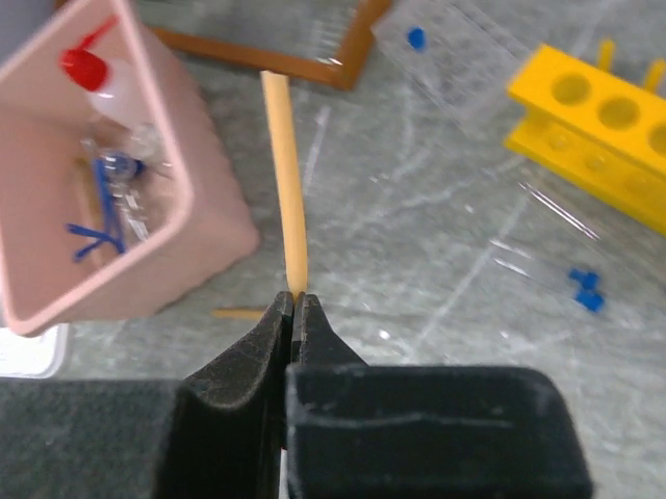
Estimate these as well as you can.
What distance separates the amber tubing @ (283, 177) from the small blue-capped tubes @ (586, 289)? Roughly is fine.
Approximately 293 mm.
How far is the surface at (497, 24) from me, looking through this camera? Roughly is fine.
Approximately 415 mm.
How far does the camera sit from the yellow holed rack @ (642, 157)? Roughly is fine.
Depth: 272 mm.
